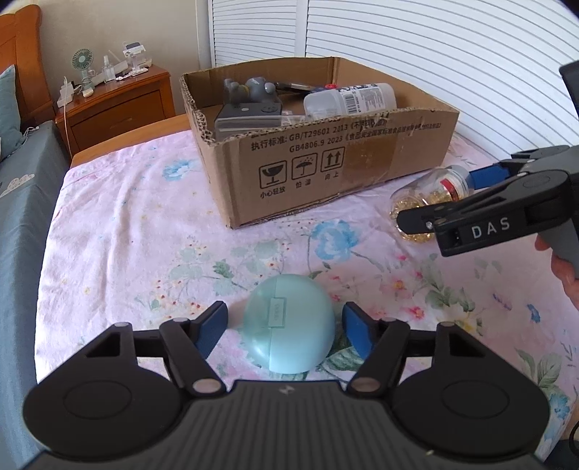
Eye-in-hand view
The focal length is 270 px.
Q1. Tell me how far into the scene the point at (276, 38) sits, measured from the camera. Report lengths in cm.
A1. 72.0cm

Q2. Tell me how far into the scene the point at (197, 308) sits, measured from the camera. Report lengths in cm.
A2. 16.1cm

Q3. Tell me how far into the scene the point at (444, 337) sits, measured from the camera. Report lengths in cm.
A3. 7.7cm

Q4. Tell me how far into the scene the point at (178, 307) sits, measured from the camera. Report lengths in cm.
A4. 16.1cm

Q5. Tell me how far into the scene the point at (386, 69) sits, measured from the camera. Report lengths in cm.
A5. 49.0cm

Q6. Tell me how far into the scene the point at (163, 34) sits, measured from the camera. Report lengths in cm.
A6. 92.5cm

